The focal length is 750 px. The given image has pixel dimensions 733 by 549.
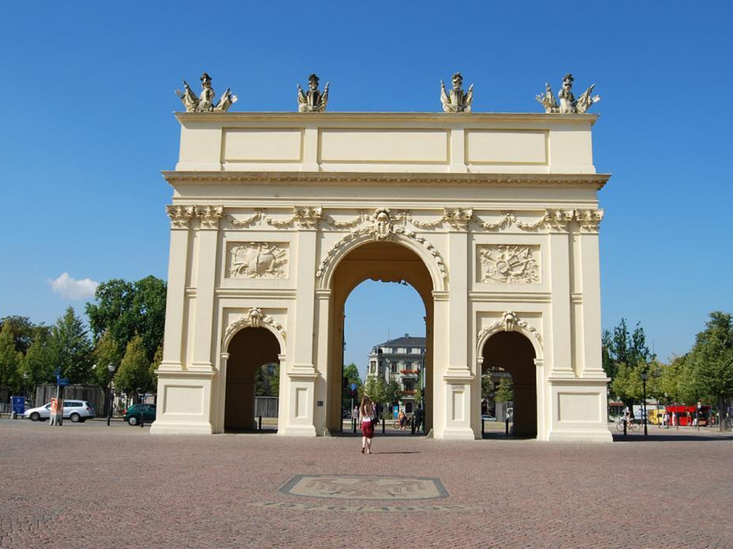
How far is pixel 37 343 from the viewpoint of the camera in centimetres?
7173

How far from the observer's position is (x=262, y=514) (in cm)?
1054

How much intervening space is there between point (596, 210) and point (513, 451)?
13.7 meters

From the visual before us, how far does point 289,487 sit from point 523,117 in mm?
25194

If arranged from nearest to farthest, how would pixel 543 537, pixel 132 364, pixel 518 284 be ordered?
pixel 543 537, pixel 518 284, pixel 132 364

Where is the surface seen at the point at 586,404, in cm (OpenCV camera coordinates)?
(947, 560, 3235)

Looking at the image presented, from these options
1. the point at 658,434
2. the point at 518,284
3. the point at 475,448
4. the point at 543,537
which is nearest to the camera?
the point at 543,537

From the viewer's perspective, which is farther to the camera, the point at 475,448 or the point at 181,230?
the point at 181,230

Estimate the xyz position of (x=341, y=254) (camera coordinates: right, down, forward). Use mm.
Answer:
(-1127, -927, 33861)

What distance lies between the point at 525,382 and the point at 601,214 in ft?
33.5

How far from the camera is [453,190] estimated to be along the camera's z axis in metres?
34.1

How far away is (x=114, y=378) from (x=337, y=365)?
41871 millimetres

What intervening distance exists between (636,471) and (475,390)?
14.9 metres

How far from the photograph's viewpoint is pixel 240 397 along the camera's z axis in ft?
127

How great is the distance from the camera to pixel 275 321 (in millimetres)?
33686

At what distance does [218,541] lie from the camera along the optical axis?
28.5 ft

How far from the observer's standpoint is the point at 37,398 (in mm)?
60406

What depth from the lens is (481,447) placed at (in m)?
26.9

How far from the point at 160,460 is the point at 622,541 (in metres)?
12.6

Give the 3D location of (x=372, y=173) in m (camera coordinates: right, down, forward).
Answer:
(0.25, -4.59, 33.88)

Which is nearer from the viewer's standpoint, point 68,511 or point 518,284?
point 68,511

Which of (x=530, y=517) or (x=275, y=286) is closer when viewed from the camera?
(x=530, y=517)

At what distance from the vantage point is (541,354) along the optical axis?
33.2 metres
